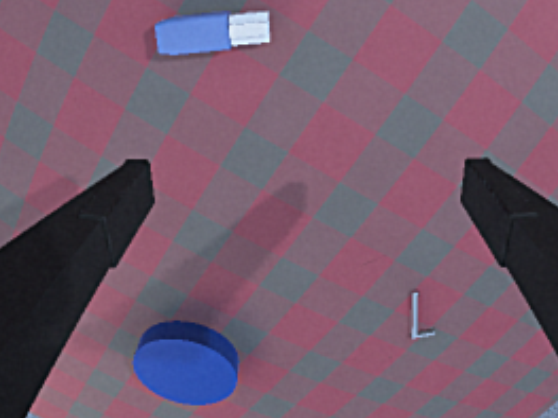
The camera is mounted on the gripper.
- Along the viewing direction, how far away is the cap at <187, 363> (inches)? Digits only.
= 10.2
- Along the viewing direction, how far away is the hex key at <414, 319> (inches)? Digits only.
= 10.0
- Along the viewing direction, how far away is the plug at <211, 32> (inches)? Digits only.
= 6.7
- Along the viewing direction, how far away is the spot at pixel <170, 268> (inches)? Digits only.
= 9.5
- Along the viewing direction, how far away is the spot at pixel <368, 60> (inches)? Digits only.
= 7.3
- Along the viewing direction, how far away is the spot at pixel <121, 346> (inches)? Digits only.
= 10.9
